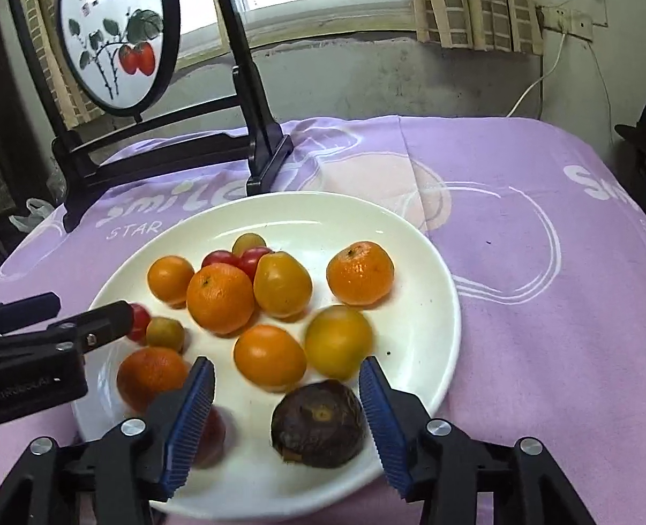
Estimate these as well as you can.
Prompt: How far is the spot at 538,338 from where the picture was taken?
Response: 0.169 m

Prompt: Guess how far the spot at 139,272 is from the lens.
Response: 0.247 m

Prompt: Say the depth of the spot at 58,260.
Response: 0.336 m

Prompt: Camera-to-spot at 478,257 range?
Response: 0.227 m

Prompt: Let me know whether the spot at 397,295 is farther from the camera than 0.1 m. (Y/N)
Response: Y

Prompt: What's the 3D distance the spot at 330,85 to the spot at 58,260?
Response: 0.850 m

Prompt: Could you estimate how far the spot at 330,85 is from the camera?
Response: 0.889 m

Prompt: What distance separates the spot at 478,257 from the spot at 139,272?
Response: 0.271 m

